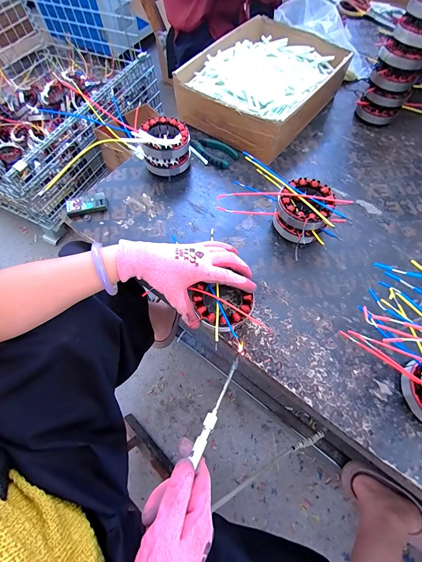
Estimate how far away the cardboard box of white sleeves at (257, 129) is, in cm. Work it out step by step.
Opposite edges: (192, 58), (314, 118)
True size: about 29.2 cm
Size in the image = sqrt((314 - 192)^2 + (118 - 58)^2) = 136 px
Focal length: about 260 px
Depth = focal length * true size / size in the image = 260 * 29.2 / 136 = 55.8 cm
